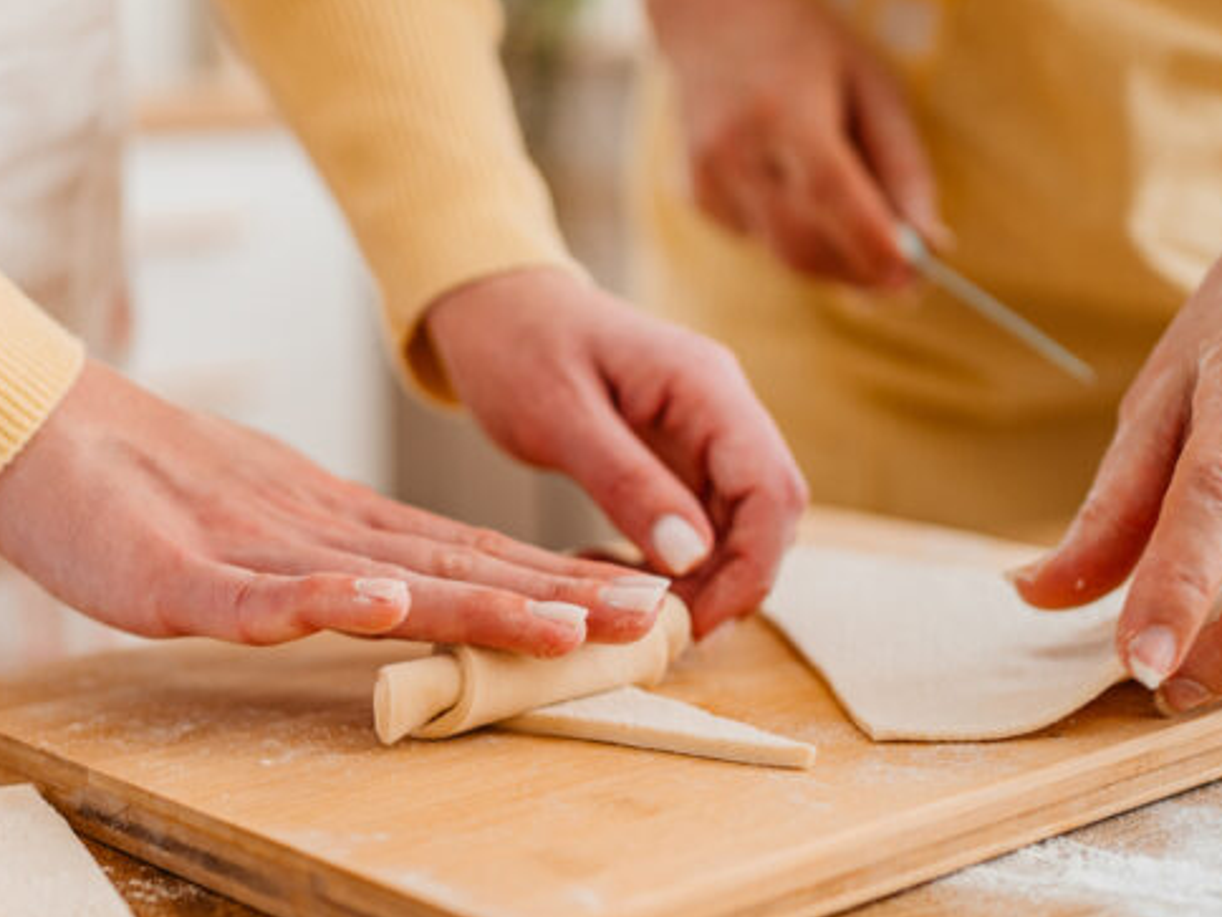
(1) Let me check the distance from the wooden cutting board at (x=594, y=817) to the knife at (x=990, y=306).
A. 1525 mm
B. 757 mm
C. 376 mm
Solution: C
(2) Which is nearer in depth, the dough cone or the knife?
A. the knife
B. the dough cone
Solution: B
